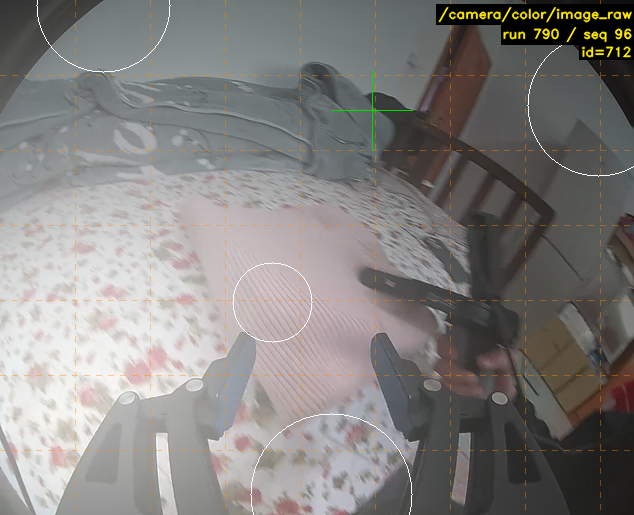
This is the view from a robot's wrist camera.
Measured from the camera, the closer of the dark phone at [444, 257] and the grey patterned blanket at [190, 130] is the grey patterned blanket.
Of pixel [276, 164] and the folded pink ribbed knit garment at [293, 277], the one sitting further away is pixel [276, 164].
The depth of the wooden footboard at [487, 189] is 23.6 inches.
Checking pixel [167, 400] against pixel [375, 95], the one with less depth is pixel [167, 400].
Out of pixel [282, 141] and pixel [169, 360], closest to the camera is pixel [169, 360].
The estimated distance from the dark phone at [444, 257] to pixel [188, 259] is 19.9 inches.
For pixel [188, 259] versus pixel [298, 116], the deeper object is pixel [298, 116].
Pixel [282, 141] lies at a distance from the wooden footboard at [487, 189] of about 25.2 inches.
